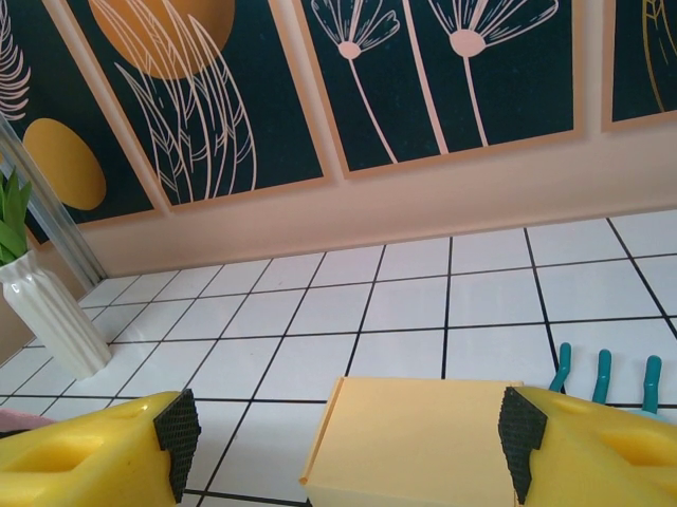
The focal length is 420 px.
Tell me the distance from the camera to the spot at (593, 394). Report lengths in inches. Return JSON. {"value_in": 13.1}
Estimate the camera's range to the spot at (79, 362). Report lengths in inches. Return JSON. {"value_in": 21.9}
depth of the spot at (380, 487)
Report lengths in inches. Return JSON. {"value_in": 11.0}
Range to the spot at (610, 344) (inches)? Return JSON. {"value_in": 14.7}
